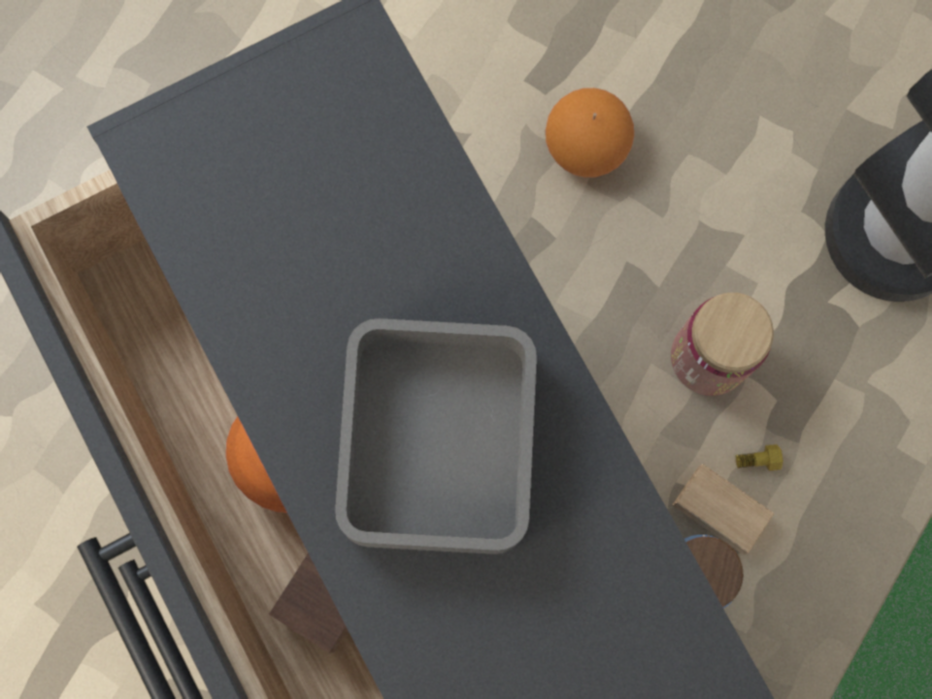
Find the real distance, not the image one, between the tray at (436, 436) and the block at (723, 509). Answer in centimetres. A rough figure will do. Tell me briefly.
Answer:
approx 57 centimetres
How far is the block at (723, 509) beyond the tray at (436, 436) as seen from the camera? Answer in centimetres. A rough figure will do. Tell me briefly.
Answer:
About 51 centimetres further away.
Is the separation between the spot at pixel (453, 154) and the camera under 100 centimetres? Answer yes or no.
Answer:
yes
Could you estimate how far the spot at pixel (739, 493) is from the camera? Answer in centimetres. A rough figure will do. Tell me briefly.
Answer:
That's 121 centimetres.
Let me know the depth of the jar at (722, 344). Answer in centimetres. A rough figure will do. Tell me briefly.
Answer:
Approximately 115 centimetres.
